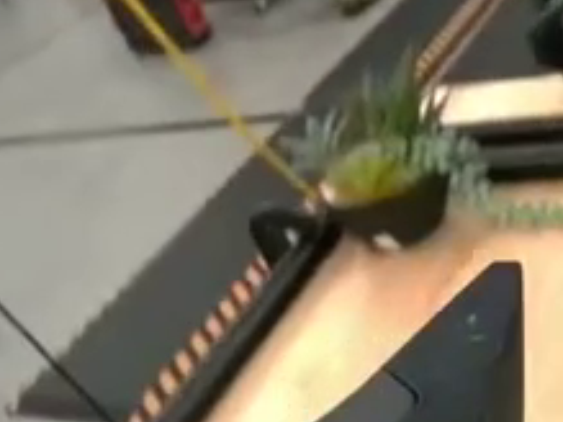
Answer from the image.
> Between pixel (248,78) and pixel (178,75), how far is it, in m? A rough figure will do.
Best guess: 0.51 m.
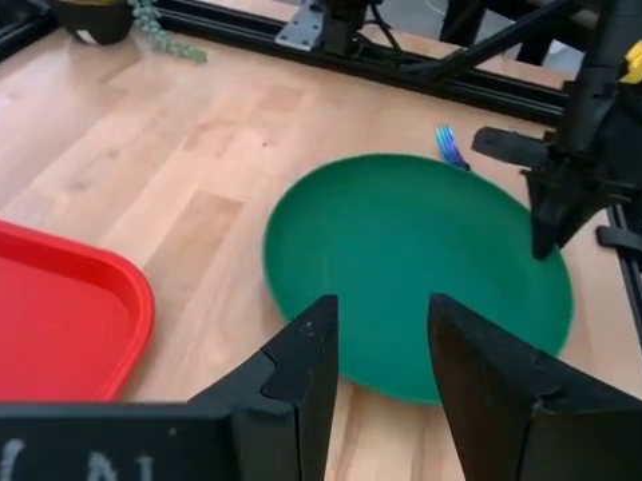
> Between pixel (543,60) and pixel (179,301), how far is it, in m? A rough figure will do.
Best guess: 0.70 m.
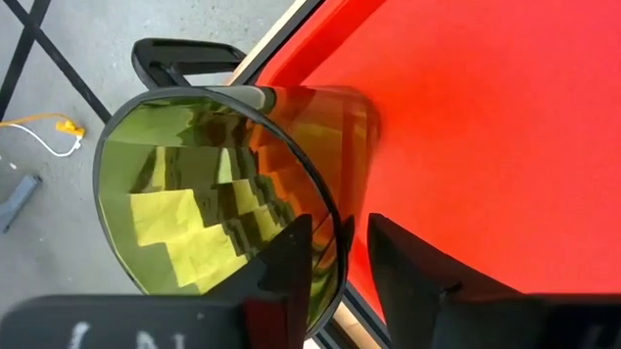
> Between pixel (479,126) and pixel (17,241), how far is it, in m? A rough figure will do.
Best guess: 2.81 m.
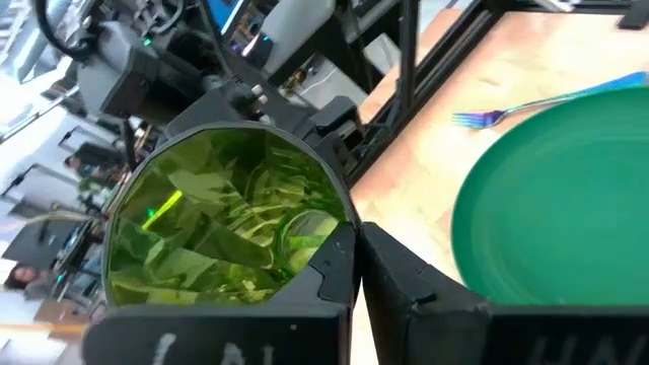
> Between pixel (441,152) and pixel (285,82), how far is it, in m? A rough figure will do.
Best guess: 0.54 m.
